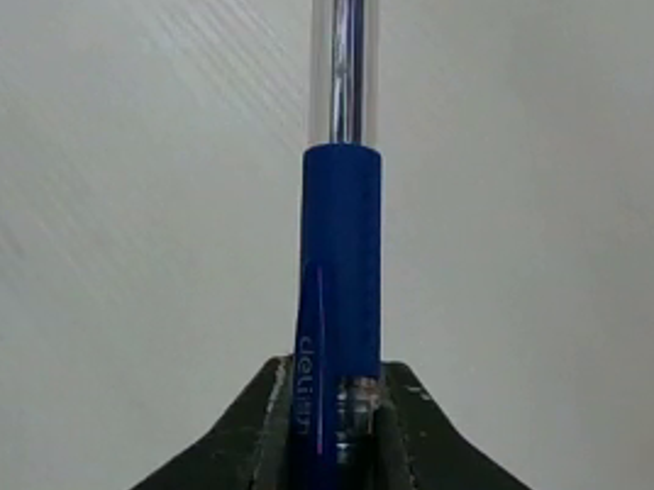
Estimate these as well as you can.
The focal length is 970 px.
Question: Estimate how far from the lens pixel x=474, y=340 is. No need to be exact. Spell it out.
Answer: three hundred thirty-seven millimetres

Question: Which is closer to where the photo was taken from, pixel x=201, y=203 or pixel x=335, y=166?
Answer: pixel x=335, y=166

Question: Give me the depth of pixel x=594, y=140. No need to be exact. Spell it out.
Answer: three hundred fifty millimetres

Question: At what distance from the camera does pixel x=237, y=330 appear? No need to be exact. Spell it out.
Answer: three hundred twenty-six millimetres

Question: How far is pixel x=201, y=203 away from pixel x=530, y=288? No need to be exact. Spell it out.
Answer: one hundred twenty millimetres

